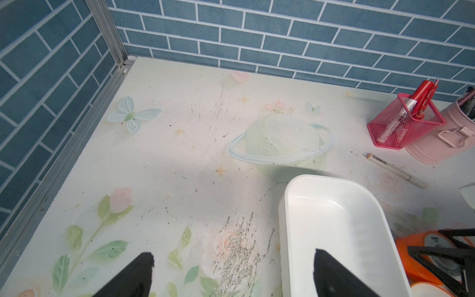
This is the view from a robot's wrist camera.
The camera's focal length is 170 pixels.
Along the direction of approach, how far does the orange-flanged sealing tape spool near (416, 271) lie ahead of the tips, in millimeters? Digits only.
94
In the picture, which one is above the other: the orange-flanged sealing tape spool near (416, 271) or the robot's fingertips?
the robot's fingertips
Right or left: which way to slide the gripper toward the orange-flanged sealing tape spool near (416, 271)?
right
